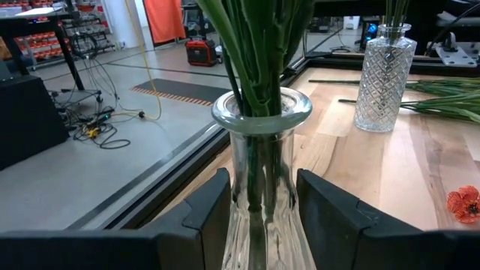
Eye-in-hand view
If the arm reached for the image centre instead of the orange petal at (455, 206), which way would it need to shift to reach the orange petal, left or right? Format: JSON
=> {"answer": "right"}
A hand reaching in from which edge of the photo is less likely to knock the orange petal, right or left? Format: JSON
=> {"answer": "left"}
